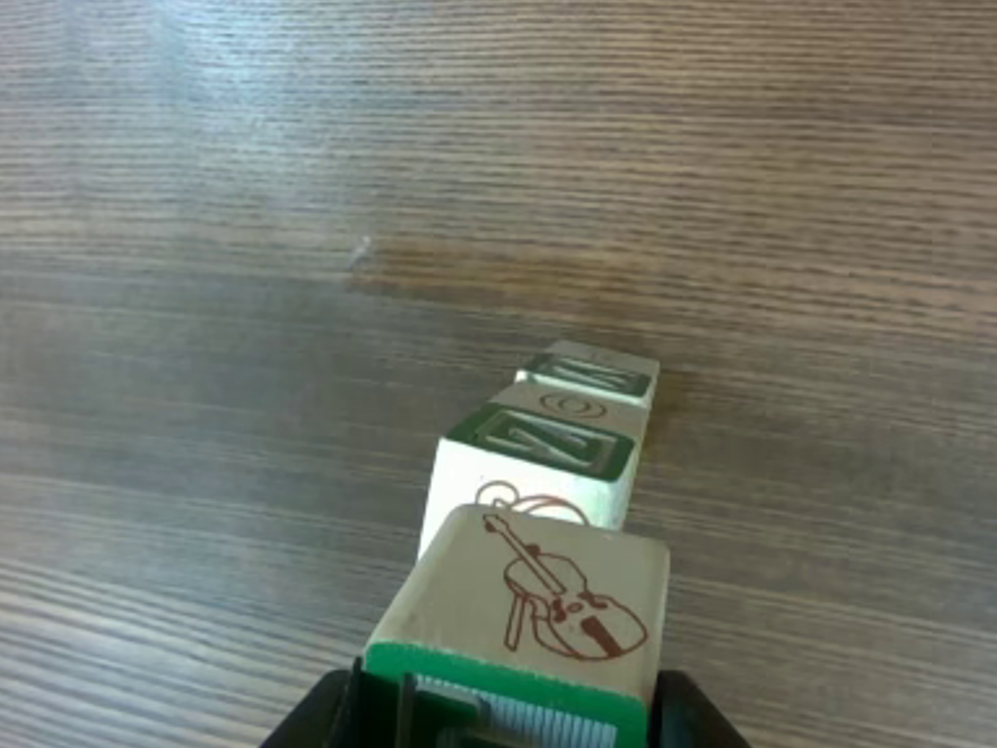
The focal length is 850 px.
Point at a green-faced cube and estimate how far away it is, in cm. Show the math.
Position in the image: (512, 650)
Edges: (364, 667), (648, 715)
Apparent size = √((648 - 364)² + (715 - 667)²) = 288 px
Actual size ≈ 3.0 cm
Depth = focal length × actual size / apparent size = 850 × 3.0 / 288 = 8.9 cm
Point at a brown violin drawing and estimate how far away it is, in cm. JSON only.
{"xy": [577, 622], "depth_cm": 9.3}
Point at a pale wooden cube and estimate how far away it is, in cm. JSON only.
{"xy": [536, 458], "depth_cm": 13.9}
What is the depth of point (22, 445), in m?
0.313
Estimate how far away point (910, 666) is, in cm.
24.7
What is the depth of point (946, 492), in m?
0.234
